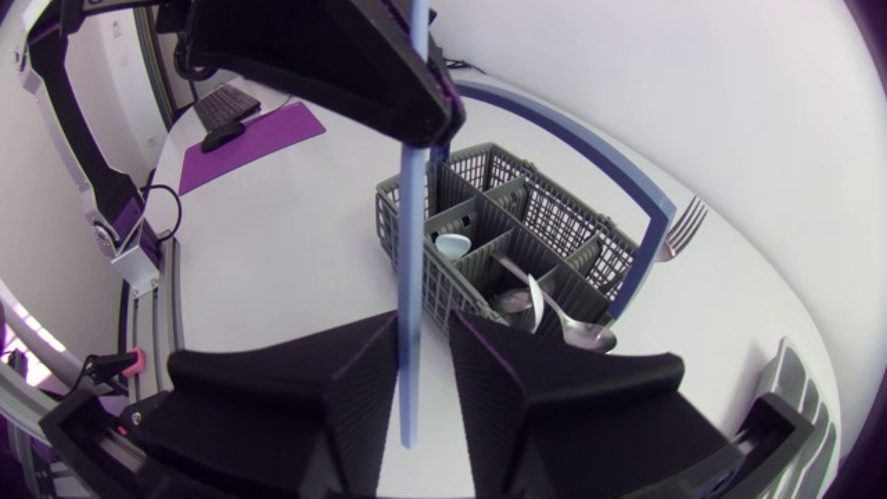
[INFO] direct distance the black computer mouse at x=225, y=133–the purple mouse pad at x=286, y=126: 15.6 cm
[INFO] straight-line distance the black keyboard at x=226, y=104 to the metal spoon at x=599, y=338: 107.5 cm
